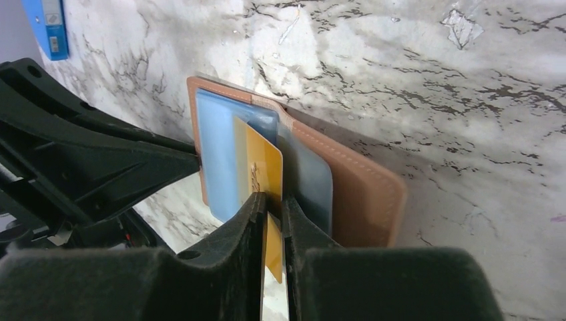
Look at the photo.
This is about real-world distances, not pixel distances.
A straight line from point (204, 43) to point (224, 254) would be 14.4 cm long.
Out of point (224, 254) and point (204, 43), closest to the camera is point (224, 254).
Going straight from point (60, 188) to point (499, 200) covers 22.1 cm.
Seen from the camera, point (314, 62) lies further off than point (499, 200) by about 3.1 cm.
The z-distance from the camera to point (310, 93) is 13.5 cm.
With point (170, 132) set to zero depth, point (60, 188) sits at -7.4 cm.
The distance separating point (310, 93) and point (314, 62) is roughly 1.4 cm.
